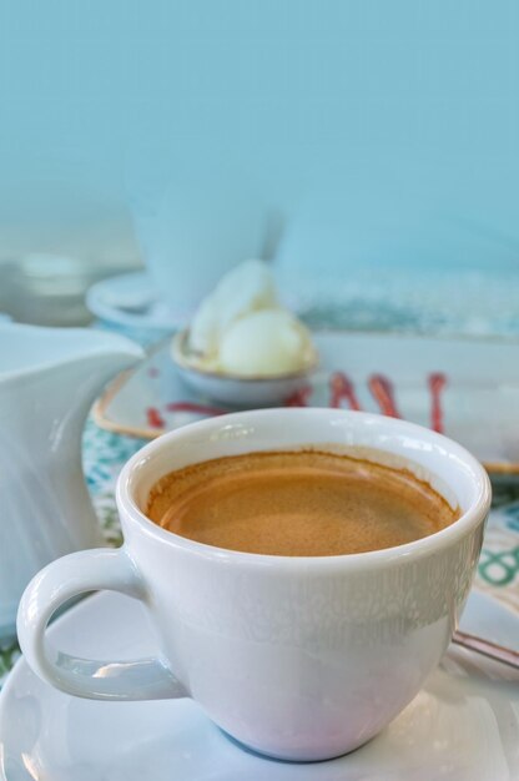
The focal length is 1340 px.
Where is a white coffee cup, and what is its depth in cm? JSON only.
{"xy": [276, 608], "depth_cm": 34.8}
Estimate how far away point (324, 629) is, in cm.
35.0
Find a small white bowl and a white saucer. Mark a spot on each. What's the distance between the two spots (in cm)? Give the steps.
Small white bowl: at (237, 383), depth: about 58.4 cm
White saucer: at (134, 303), depth: about 80.2 cm
Offset in the image plane: about 8.2 cm
Depth offset = 80.2 - 58.4 = 21.8 cm
Total distance = sqrt(offset in the image plane^2 + depth offset^2) = sqrt(8.2^2 + 21.8^2) = 23.3 cm
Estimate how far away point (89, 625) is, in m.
0.41
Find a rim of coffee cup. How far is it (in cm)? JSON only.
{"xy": [315, 562], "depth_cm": 34.5}
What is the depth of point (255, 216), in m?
0.79
